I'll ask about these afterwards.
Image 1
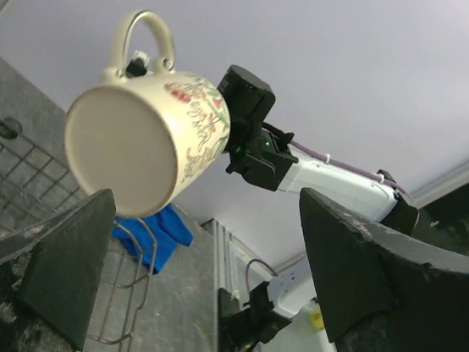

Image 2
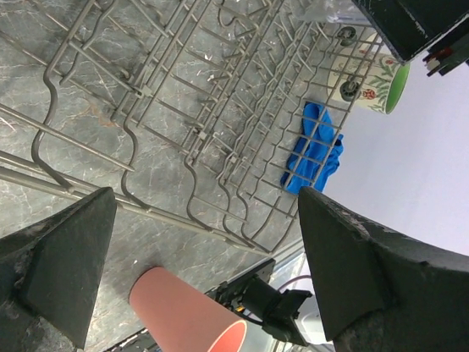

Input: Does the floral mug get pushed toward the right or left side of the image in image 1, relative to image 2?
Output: left
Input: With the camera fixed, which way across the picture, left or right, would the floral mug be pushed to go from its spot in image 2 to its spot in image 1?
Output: left
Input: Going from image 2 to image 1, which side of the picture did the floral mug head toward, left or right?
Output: left
